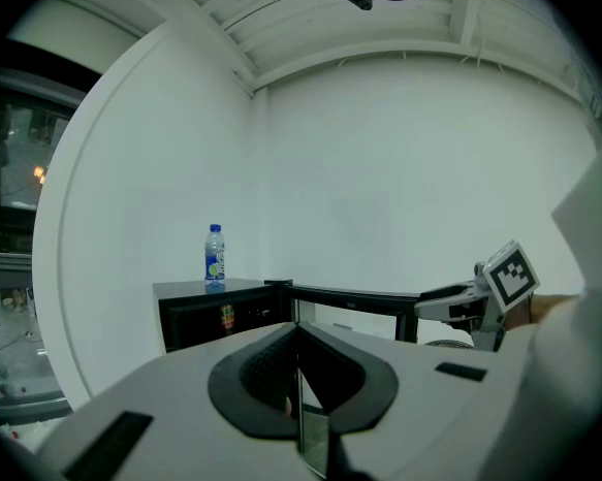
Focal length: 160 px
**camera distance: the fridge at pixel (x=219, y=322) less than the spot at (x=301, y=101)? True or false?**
True

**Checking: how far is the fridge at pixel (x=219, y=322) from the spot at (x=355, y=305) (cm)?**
About 47.7 cm

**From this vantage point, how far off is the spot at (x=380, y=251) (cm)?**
About 73.8 cm

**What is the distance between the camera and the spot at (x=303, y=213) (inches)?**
About 36.2 in

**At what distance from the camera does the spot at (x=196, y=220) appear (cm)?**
About 67.8 cm

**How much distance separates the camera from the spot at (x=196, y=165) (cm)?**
About 68.2 cm

